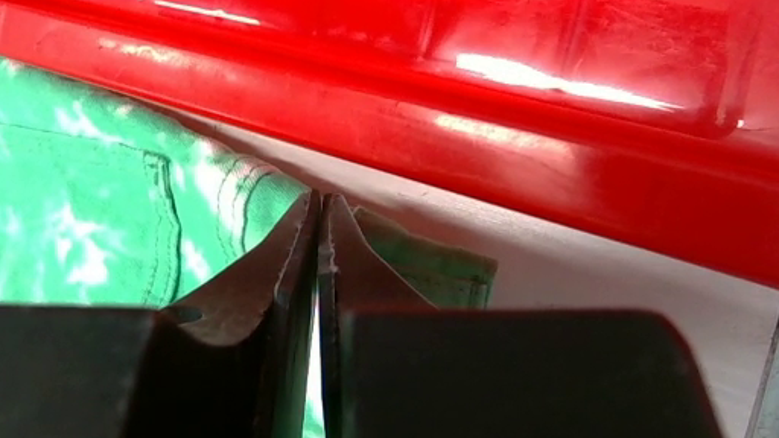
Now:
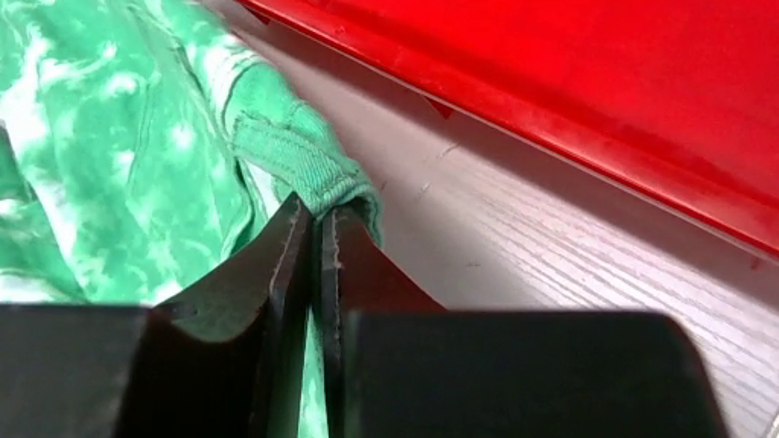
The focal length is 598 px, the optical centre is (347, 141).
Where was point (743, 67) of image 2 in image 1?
out of view
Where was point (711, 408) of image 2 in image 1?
on the gripper
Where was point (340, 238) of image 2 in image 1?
on the gripper
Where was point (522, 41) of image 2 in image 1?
out of view
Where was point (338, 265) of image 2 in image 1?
on the gripper
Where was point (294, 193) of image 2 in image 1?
moved
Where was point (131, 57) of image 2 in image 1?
out of view
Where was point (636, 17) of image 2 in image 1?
out of view
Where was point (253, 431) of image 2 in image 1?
on the gripper
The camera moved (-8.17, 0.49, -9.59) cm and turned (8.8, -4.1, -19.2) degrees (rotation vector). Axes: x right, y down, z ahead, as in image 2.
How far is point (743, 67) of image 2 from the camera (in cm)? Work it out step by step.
In image 1: out of view, so can't triangulate
Estimated depth ≈ 25.3 cm
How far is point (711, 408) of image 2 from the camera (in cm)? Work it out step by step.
In image 1: it moves with the camera, so can't triangulate
Estimated depth ≈ 3.0 cm
